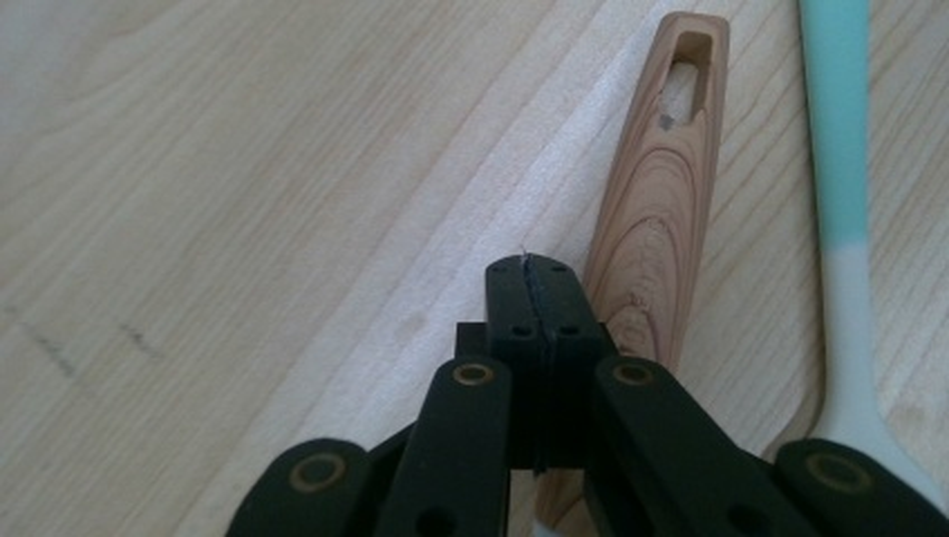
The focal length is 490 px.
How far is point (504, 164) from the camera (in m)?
0.124
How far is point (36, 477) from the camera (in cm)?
13.7
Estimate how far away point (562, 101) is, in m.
0.122
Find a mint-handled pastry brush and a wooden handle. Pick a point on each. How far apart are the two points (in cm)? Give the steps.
Mint-handled pastry brush: pixel (849, 385), depth ≈ 10.6 cm
Wooden handle: pixel (643, 258), depth ≈ 10.7 cm
Difference across the image ≈ 5.3 cm
Depth difference = 10.7 - 10.6 = 0.1 cm
Straight-line distance = sqrt(difference across the image^2 + depth difference^2) = sqrt(5.3^2 + 0.1^2) = 5.3 cm
